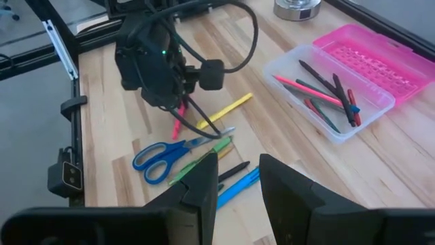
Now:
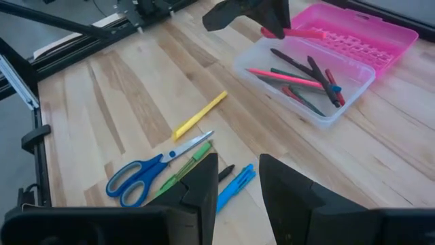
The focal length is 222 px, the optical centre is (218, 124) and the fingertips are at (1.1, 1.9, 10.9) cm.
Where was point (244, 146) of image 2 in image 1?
[260, 146]
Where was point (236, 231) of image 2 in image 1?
[243, 222]
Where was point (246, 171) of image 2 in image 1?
[258, 169]
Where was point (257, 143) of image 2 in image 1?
[273, 146]
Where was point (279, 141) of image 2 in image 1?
[294, 148]
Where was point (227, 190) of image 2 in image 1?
[239, 183]
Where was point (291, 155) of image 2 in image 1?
[303, 163]
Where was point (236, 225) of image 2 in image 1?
[244, 216]
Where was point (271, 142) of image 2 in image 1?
[286, 147]
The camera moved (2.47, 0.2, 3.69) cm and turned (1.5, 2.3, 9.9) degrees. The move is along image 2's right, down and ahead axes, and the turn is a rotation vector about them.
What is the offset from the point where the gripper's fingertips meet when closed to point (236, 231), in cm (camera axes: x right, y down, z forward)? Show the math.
In image 1: (243, 222)
Lens distortion: small
With the camera's turn undone = (243, 222) rotated by (-1.5, -2.3, -9.9) degrees = (251, 223)
Shift in x = 251 - 236 = 15 px
Pixels from centre = 251 - 218 = 33 px
Depth = (focal length * move right - pixels from centre * move ahead) / shift = (222 * 2.47 - 33 * 3.69) / 15 = (548.34 - 121.77) / 15 = 426.57 / 15 = 28.4 cm
Right of the camera = (x - centre x) * depth / focal length = (236 - 218) * 28.4 / 222 = 2.3 cm
Down from the camera = (y - centre y) * depth / focal length = (231 - 124) * 28.4 / 222 = 13.7 cm
Offset = (right, down, depth) - fingertips = (2.3, 13.7, 28.4) - (1.1, 1.9, 10.9) = (1.2, 11.8, 17.5) cm
Would closing now pinch that exact spot? no
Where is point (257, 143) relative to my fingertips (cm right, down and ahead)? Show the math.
In image 1: (273, 146)
Lens distortion: small
With the camera's turn undone = (273, 146) rotated by (-1.5, -2.3, -9.9) degrees = (267, 143)
Shift in x = 267 - 257 = 10 px
Pixels from centre = 267 - 218 = 49 px
Depth = (focal length * move right - pixels from centre * move ahead) / shift = (222 * 2.47 - 49 * 3.69) / 10 = (548.34 - 180.81) / 10 = 367.53 / 10 = 36.8 cm
Right of the camera ≈ 6.6 cm
Down from the camera ≈ 3.2 cm
Offset = (right, down, depth) - fingertips = (6.6, 3.2, 36.8) - (1.1, 1.9, 10.9) = (5.5, 1.3, 25.9) cm
Would closing now pinch that exact spot? no
